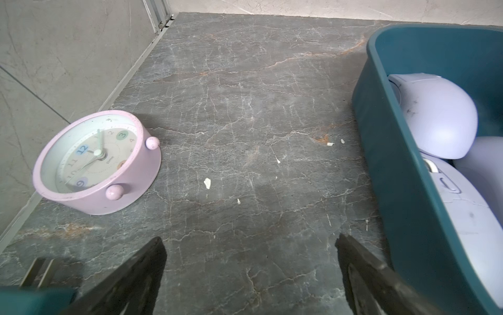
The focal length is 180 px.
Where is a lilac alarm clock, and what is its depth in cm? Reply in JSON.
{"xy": [98, 164], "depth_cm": 15.2}
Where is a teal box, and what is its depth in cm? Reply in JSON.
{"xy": [458, 53], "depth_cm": 18.3}
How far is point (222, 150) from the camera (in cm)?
18.3
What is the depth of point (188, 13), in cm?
35.9
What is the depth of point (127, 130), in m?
0.17
